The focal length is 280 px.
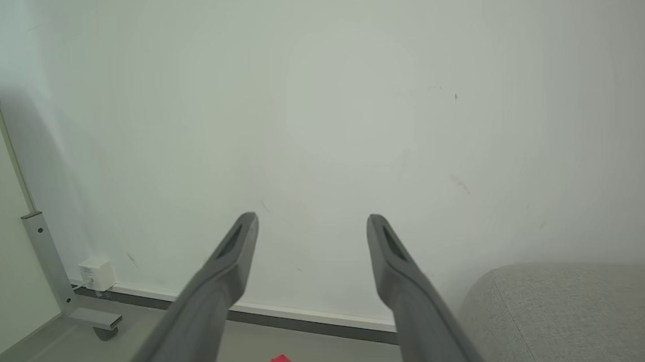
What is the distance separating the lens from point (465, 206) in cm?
56.0

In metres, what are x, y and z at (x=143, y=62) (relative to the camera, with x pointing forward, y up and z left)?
(0.636, 0.270, 0.408)

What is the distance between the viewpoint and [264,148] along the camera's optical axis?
0.63 m

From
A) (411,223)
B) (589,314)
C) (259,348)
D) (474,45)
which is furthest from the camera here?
(259,348)

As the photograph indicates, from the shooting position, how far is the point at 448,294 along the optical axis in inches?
24.38

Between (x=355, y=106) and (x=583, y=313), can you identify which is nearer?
(x=583, y=313)

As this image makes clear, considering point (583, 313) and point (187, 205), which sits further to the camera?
point (187, 205)

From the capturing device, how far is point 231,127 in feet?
2.07

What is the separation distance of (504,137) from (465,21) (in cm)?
21.0

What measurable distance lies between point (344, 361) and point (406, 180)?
1.518ft

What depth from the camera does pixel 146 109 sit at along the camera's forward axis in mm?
667

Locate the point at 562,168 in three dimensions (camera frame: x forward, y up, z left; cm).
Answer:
(50.2, 2.4, -43.5)

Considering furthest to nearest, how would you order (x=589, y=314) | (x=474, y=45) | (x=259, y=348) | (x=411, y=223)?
1. (x=259, y=348)
2. (x=411, y=223)
3. (x=474, y=45)
4. (x=589, y=314)

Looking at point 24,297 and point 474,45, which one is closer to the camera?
point 474,45

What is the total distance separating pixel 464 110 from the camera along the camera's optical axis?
1.696 ft

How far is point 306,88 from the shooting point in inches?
22.46

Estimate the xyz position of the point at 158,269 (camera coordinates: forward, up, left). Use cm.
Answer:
(80.6, -26.6, 49.7)

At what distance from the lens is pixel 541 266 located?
42.4 cm

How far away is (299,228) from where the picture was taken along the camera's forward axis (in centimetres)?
65.9

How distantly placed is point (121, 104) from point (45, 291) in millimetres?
554

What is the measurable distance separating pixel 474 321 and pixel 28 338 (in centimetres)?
104.6

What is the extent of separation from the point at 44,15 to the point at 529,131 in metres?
1.11

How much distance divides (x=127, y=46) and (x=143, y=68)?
60 mm
